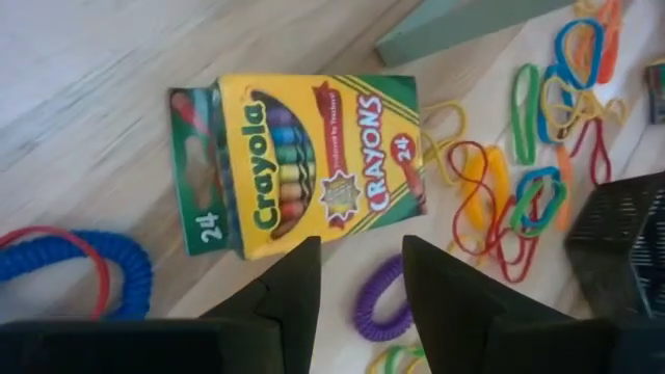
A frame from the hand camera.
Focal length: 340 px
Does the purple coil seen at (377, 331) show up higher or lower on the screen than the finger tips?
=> lower
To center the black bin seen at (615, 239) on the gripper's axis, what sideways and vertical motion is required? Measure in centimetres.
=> right: 21.6, down: 7.4
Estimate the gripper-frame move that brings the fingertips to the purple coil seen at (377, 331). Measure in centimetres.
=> right: 1.5, down: 8.8, forward: 5.8
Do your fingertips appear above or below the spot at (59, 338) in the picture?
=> above
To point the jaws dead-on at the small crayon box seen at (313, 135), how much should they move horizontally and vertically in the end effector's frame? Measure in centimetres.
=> left: 1.9, up: 2.9
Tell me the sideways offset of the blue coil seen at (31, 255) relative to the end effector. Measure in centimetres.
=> left: 11.2
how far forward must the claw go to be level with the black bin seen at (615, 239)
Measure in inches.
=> 5.6
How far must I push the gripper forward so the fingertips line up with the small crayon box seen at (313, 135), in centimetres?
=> 4.2
